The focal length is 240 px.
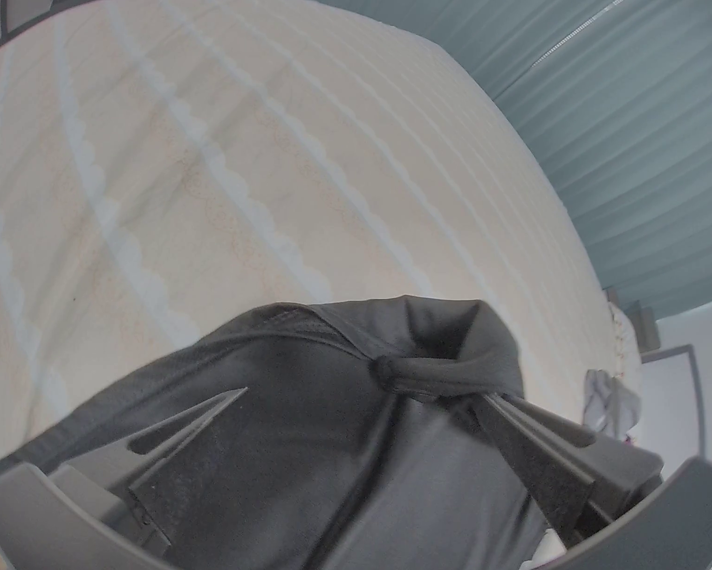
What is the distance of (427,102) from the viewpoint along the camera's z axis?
33.8cm

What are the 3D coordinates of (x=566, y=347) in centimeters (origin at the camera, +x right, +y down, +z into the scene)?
(38.3, 11.8, 34.6)

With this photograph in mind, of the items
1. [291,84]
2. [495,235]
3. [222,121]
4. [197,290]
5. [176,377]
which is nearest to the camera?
[176,377]

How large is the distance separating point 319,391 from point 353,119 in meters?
0.249

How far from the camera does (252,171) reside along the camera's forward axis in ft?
0.487

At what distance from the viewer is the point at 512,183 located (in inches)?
16.63

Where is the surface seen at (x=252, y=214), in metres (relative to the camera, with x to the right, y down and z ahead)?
(-0.065, -0.044, 0.142)

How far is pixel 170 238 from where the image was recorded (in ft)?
0.372

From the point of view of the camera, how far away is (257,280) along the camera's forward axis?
133mm

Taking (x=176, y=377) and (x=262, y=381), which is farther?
(x=262, y=381)

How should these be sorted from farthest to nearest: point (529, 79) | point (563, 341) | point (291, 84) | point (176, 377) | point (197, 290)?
1. point (529, 79)
2. point (563, 341)
3. point (291, 84)
4. point (197, 290)
5. point (176, 377)

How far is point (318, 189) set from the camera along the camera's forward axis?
171 mm

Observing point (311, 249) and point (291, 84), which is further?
point (291, 84)

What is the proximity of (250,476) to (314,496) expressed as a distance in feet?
0.124

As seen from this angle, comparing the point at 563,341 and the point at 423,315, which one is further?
the point at 563,341

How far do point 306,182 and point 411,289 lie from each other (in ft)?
0.375

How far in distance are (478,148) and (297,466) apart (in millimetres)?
518

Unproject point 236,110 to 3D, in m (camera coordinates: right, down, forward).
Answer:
(-0.097, -0.137, 0.153)

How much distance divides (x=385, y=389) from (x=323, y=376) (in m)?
0.043

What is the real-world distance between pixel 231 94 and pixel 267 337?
19.7cm

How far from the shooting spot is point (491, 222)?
0.986 ft

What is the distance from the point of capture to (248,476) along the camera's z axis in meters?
0.094

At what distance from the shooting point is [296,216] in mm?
156
